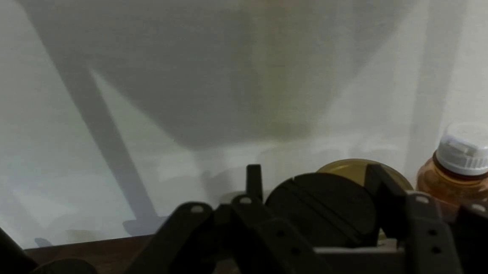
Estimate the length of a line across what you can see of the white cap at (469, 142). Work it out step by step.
True size ≈ 3.2 cm
Endpoints: (460, 174), (476, 123)
Size in pixels = √((476 − 460)² + (174 − 123)²) = 53 px
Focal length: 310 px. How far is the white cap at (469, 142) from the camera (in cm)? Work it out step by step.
Distance from the camera = focal length × true size ÷ size in pixels = 310 × 3.2 ÷ 53 = 18.7 cm
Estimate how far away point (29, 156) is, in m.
0.402
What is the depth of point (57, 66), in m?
0.333
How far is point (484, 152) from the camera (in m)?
0.169
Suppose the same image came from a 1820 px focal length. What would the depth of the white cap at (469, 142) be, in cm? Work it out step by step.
Distance from the camera = focal length × true size ÷ size in pixels = 1820 × 3.2 ÷ 53 = 109.9 cm
